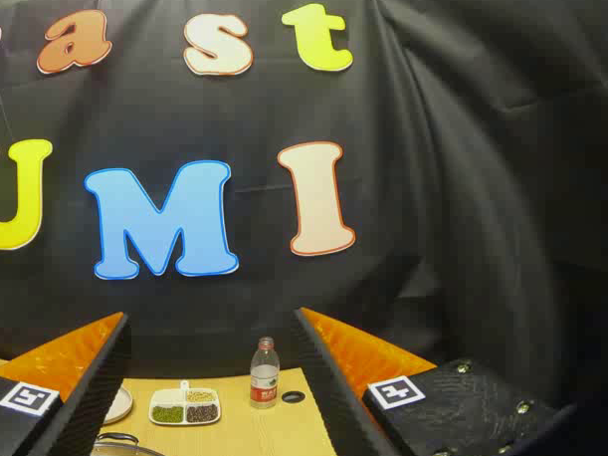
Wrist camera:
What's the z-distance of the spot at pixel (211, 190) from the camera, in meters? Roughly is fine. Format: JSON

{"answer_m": 0.74}

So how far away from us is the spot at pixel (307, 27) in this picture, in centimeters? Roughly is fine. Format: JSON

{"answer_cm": 86}

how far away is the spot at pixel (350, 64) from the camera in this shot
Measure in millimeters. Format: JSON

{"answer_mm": 898}

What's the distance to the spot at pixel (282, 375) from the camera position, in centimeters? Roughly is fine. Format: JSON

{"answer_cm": 79}

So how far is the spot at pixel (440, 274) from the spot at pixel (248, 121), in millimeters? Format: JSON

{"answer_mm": 719}

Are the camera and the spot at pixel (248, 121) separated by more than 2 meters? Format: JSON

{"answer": false}

